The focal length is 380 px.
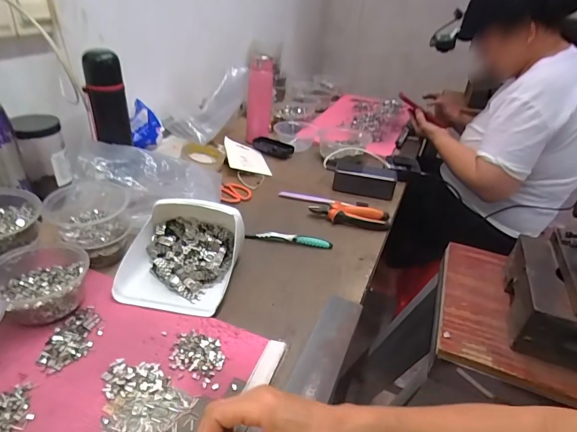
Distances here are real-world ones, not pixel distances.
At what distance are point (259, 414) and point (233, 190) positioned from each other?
0.55m

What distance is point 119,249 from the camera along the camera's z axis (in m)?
0.55

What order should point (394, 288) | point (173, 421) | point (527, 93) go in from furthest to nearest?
1. point (394, 288)
2. point (527, 93)
3. point (173, 421)

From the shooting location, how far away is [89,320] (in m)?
0.45

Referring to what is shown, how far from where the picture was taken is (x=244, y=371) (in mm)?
417

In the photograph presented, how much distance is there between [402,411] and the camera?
341mm

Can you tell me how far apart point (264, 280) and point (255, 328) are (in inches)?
4.09

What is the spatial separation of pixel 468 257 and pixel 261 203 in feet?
1.35

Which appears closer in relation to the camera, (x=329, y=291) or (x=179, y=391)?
(x=179, y=391)

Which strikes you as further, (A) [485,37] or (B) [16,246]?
(A) [485,37]

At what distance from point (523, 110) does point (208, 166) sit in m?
0.73

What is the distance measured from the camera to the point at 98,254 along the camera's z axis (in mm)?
542

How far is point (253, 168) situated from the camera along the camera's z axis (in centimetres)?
88.5

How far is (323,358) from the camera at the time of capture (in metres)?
0.45

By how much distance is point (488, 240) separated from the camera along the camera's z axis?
1.10 metres

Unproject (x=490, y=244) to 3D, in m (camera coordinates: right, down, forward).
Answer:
(0.572, 0.083, 1.102)

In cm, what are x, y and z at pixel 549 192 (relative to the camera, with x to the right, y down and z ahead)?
(66.6, -5.8, 100.8)

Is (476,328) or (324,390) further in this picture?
(476,328)

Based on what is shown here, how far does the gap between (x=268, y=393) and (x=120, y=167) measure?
48.5cm

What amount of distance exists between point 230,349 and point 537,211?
960 millimetres

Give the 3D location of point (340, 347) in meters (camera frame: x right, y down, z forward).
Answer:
(0.065, 0.166, 0.470)

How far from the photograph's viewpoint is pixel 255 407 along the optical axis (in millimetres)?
298

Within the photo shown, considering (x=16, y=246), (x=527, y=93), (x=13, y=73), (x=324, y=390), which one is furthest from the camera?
(x=527, y=93)
